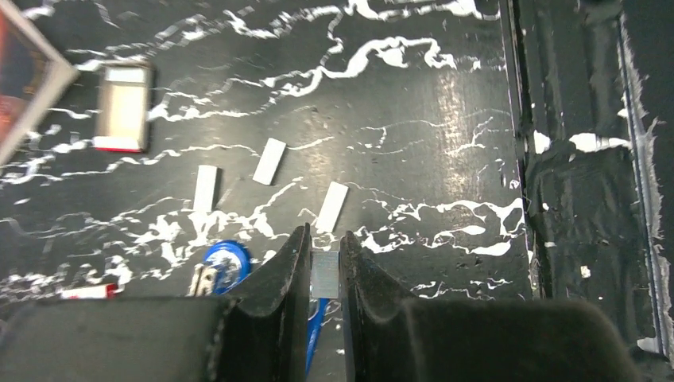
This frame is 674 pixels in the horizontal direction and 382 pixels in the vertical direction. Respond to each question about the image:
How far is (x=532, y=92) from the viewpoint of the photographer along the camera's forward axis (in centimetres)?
24.2

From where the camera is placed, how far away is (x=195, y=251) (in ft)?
0.898

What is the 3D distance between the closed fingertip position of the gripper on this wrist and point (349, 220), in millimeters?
109

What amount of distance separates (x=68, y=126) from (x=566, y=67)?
40.0 centimetres

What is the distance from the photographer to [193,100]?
0.918 ft

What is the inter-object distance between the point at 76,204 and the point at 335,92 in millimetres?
239

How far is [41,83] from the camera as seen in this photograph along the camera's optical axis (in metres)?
0.283

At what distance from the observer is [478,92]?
24.7 centimetres

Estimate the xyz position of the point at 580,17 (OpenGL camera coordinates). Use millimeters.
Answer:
(176, 125, -239)

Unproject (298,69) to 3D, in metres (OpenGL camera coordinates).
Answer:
(-0.025, 0.097, -0.268)

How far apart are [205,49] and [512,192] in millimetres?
262

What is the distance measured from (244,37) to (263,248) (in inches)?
6.68

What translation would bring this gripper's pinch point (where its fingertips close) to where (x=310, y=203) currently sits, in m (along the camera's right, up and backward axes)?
(-0.013, 0.011, -0.112)

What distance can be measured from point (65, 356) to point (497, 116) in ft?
0.875

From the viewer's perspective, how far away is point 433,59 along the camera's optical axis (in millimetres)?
253

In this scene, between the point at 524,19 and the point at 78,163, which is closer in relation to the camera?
the point at 524,19

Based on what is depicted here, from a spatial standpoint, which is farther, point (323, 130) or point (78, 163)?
point (78, 163)

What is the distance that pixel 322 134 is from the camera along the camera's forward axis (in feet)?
0.862

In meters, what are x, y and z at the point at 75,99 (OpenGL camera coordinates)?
(-0.223, 0.083, -0.297)

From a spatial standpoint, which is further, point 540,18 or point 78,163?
point 78,163

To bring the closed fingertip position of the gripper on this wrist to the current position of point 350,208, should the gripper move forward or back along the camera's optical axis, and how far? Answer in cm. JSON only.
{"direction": "forward", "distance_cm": 10.8}

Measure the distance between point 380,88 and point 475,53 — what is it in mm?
73

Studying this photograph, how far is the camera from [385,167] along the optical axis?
0.255 metres

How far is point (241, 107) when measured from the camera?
0.897 feet

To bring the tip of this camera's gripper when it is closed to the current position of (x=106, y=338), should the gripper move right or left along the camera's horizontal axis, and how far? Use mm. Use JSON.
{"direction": "left", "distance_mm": 18}
